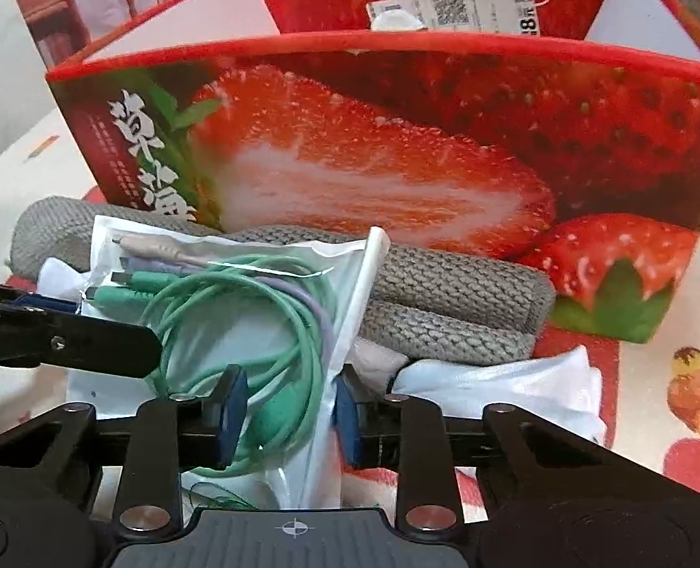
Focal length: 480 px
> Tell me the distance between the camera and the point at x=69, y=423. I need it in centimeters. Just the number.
7.6
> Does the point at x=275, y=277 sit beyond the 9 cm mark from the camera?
yes
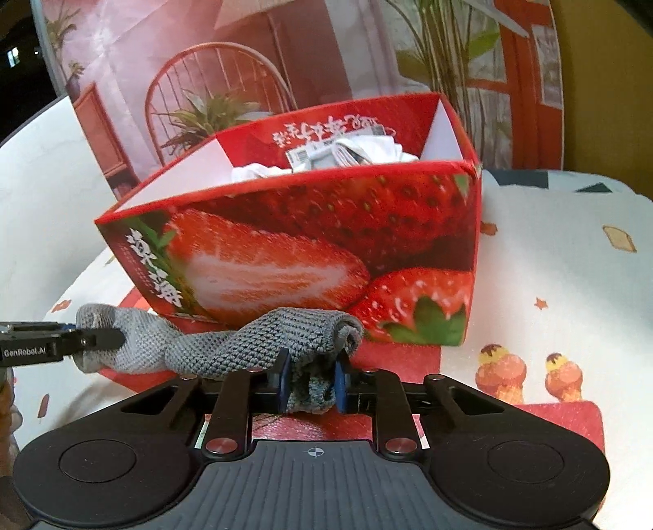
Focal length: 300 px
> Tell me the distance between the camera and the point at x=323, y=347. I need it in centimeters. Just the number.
12.3
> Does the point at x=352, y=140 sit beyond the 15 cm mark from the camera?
yes
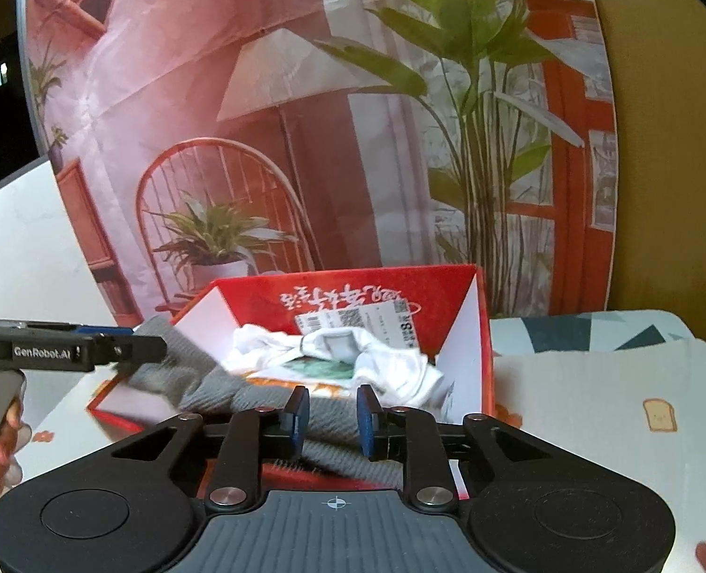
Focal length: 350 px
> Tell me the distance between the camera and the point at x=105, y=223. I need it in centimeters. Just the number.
68.6
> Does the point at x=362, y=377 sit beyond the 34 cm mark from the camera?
no
